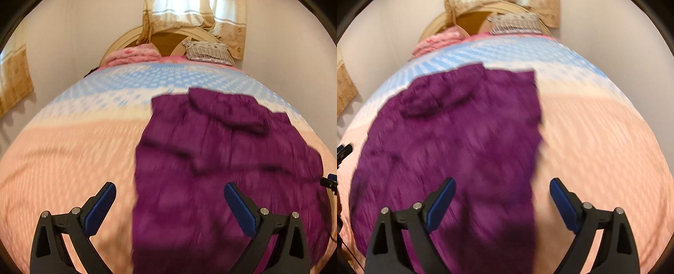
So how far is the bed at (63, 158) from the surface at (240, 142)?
34.2 centimeters
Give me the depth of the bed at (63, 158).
20.2 centimeters
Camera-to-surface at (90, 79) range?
66.3 centimeters
